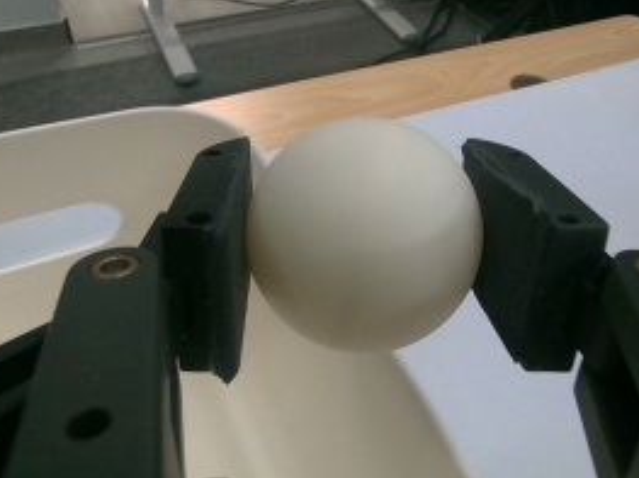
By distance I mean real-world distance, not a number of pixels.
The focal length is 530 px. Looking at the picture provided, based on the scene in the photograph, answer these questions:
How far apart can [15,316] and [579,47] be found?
24.13 inches

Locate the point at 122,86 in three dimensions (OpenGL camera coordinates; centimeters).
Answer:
(-56.8, 44.2, -151.3)

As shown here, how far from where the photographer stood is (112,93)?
1.49 m

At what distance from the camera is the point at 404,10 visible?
6.489 feet

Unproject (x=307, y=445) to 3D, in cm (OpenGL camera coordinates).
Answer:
(-0.5, -9.0, -23.2)

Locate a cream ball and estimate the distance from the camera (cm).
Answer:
(365,234), 9.0 cm

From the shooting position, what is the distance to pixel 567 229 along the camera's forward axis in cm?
7.9

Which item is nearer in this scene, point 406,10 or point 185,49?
point 185,49

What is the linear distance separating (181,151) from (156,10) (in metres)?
1.70

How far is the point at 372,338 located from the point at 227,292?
2.9 cm

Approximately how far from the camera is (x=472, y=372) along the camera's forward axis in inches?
11.57

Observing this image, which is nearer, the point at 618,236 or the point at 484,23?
the point at 618,236

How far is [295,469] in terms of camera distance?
245 millimetres

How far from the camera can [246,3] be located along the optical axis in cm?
189.5

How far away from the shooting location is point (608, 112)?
473 mm

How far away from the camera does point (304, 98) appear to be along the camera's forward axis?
1.578 ft

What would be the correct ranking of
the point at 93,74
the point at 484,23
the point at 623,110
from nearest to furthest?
1. the point at 623,110
2. the point at 93,74
3. the point at 484,23

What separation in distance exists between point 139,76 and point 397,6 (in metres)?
1.02
